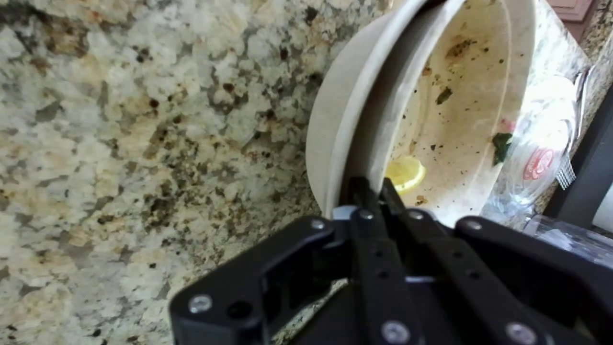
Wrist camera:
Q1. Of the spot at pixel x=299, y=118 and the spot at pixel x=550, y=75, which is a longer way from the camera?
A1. the spot at pixel x=550, y=75

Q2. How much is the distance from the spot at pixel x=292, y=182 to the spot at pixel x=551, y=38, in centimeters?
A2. ~36.7cm

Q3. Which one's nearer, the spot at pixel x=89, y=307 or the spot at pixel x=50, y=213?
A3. the spot at pixel x=50, y=213

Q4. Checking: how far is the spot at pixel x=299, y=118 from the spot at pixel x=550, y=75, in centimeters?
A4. ~38.3cm

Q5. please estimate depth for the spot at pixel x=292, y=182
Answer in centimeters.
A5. ~26.2cm

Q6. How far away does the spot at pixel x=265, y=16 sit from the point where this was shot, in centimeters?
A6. ~19.8cm

